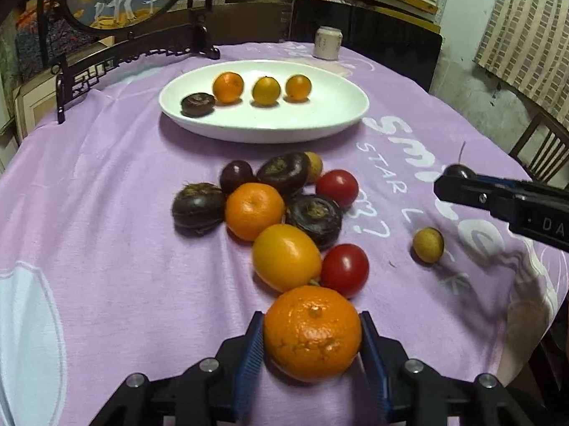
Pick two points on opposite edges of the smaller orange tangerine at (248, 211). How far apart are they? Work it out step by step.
Physical span ≈ 3.9 cm
Edges: (227, 226), (278, 192)
Apparent span = sqrt((278 - 227)^2 + (226 - 192)^2) = 61 px
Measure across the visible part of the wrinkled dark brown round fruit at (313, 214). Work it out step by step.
Physical span ≈ 3.8 cm
Edges: (293, 198), (339, 235)
Apparent span = sqrt((339 - 293)^2 + (235 - 198)^2) = 59 px
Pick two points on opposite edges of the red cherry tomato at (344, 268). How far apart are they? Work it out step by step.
Physical span ≈ 2.7 cm
Edges: (323, 258), (367, 279)
Apparent span = sqrt((367 - 323)^2 + (279 - 258)^2) = 49 px
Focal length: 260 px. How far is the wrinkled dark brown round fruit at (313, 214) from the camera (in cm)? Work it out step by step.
Depth = focal length * physical span / apparent span = 260 * 3.8 / 59 = 16.7 cm
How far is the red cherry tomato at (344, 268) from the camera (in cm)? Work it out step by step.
Depth = focal length * physical span / apparent span = 260 * 2.7 / 49 = 14.3 cm
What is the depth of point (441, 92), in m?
1.313
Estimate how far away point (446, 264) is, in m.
0.178
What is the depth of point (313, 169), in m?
0.195
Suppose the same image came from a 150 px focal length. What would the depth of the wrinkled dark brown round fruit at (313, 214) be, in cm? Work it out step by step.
Depth = focal length * physical span / apparent span = 150 * 3.8 / 59 = 9.7 cm
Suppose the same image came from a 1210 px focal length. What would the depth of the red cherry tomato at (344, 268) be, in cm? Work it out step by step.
Depth = focal length * physical span / apparent span = 1210 * 2.7 / 49 = 66.7 cm
